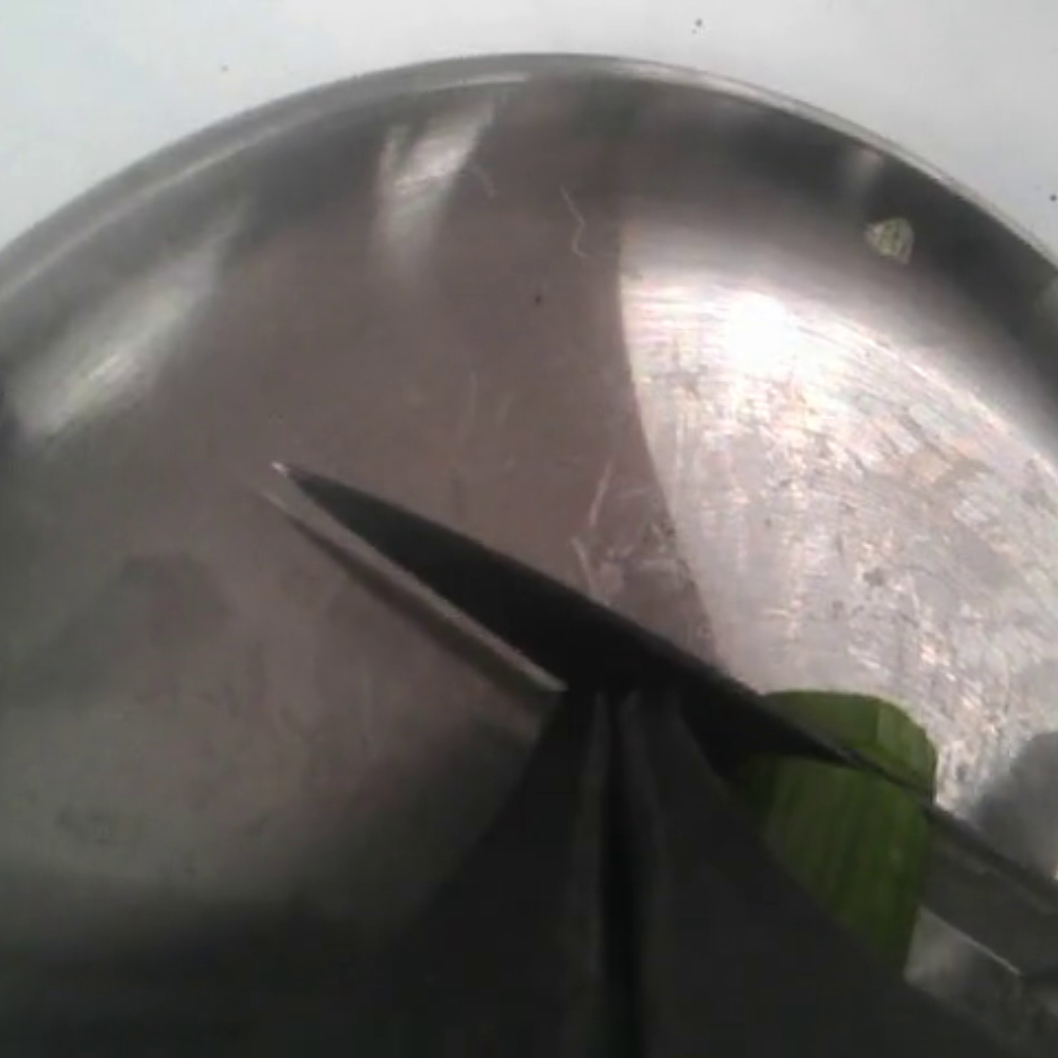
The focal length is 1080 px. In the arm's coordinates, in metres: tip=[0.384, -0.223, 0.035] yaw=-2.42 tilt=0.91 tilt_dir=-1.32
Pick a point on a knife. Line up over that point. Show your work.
Knife: at (450, 578)
Where the gripper would land: (537, 790)
Error right in the image ≈ -0.015 m
Error up in the image ≈ 0.024 m
Image right, in the arm's axes = (cos(yaw), sin(yaw)) = (cos(-2.42), sin(-2.42)) = (-0.751, -0.661)
Image up, in the arm's axes = (-sin(yaw), cos(yaw)) = (0.661, -0.751)
Move = error right × image right + error up × image up = -0.015 × (-0.751, -0.661) + 0.024 × (0.661, -0.751) = (0.027, -0.008) m
Goal = tip + move = (0.384, -0.223) + (0.027, -0.008) = (0.411, -0.231) m
Distance to move = √(0.027² + (-0.008)²) = 0.028 m
Already lined up (within 0.02 m)? 0.028 ≥ 0.02, so no
